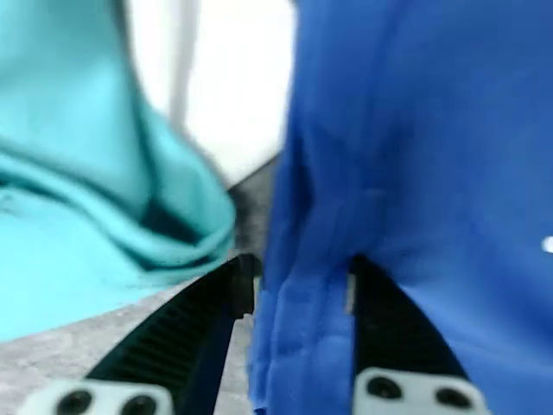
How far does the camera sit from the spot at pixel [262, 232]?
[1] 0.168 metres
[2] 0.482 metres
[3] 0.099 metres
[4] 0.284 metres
[3] 0.099 metres
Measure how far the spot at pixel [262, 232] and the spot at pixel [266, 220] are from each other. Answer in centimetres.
0.4 centimetres.
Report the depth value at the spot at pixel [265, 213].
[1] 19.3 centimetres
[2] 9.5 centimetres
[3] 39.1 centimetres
[2] 9.5 centimetres
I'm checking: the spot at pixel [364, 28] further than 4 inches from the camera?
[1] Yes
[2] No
[2] No
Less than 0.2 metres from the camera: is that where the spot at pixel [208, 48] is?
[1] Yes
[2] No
[1] Yes
